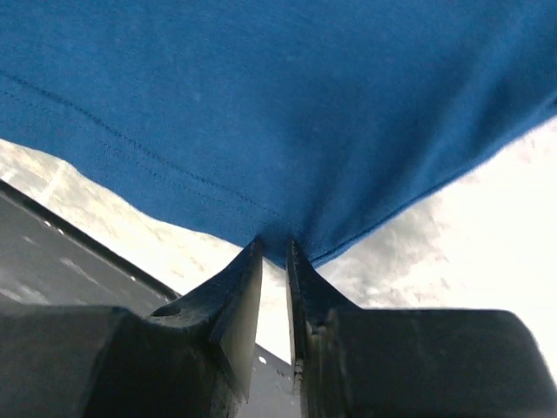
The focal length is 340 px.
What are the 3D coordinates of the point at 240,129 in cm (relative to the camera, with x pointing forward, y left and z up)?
(12.1, 1.6, 2.8)

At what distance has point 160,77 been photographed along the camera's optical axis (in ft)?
0.377

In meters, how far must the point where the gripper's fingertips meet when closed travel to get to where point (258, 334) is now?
0.063

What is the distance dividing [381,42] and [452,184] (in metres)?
0.058

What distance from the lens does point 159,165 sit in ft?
0.435

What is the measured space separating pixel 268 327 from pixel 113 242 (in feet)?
0.293

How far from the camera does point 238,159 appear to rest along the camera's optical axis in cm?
12.8

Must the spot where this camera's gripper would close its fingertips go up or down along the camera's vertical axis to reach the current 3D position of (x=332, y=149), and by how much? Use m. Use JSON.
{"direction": "up", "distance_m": 0.039}

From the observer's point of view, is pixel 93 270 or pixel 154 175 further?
pixel 93 270

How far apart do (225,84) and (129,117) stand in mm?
40

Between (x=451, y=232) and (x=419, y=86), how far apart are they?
0.200 ft

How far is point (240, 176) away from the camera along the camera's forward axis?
13.2cm

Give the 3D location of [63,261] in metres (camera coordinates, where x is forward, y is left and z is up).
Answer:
(0.173, 0.113, -0.028)

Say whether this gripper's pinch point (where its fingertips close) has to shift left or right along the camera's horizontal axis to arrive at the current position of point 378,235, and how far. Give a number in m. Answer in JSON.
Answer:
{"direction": "right", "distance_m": 0.044}

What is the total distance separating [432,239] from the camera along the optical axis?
0.139m

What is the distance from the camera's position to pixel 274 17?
0.103m

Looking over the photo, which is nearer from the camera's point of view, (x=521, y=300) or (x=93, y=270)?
(x=521, y=300)

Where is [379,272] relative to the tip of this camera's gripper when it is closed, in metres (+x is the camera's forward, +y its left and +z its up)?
(0.003, -0.047, -0.010)

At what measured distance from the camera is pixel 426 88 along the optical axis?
10.8 cm

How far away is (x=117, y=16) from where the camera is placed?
0.354ft

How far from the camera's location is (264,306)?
0.173 meters

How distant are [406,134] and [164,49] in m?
0.085

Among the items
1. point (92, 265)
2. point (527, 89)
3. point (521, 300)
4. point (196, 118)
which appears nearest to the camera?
point (527, 89)

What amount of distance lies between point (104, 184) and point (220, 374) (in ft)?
0.352

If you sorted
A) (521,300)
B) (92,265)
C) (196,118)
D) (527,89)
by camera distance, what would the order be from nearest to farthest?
(527,89) → (196,118) → (521,300) → (92,265)

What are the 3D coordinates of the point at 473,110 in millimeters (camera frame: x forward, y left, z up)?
(108, -60, 31)
